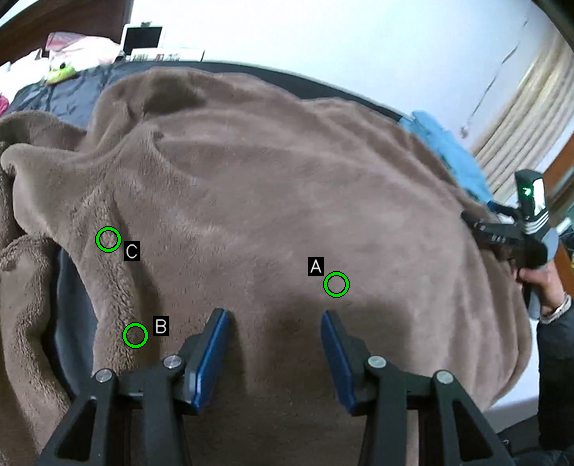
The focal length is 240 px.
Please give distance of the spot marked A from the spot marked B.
115 mm
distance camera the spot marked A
142 mm
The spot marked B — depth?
89 mm
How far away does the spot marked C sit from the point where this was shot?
108 mm
